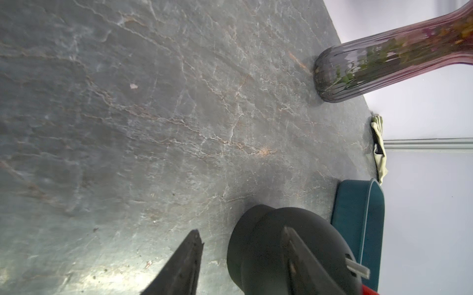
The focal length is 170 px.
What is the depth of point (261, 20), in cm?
23.9
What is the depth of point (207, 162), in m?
0.182
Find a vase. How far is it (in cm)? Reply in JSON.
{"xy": [360, 66], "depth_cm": 28.4}
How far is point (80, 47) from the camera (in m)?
0.119
